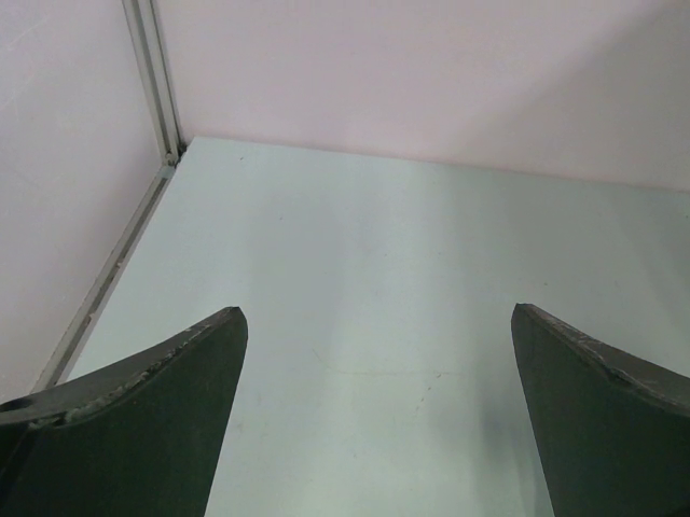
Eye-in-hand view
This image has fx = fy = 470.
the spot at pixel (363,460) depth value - 42.7 centimeters
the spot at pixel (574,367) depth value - 9.9 centimeters
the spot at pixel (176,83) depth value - 71.2 centimeters
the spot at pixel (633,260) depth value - 63.5 centimeters
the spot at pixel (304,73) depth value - 68.3 centimeters
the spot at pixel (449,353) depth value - 51.0 centimeters
